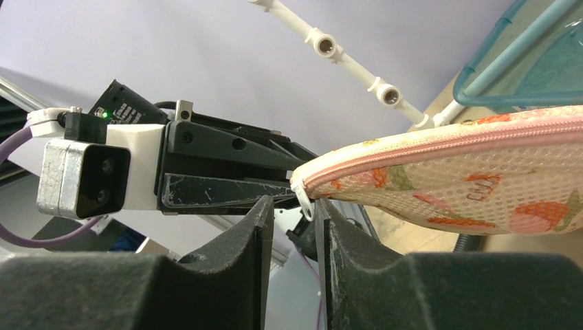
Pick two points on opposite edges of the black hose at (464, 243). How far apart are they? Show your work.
Real size ≈ 2.9 cm
Edges: (456, 243), (480, 243)
Apparent size = 480 − 456 = 24 px
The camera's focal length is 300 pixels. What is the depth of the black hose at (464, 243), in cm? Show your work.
Depth = focal length × real size ÷ apparent size = 300 × 2.9 ÷ 24 = 36.2 cm
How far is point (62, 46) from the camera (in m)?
0.717
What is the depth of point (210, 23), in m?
0.692
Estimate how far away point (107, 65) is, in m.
0.730
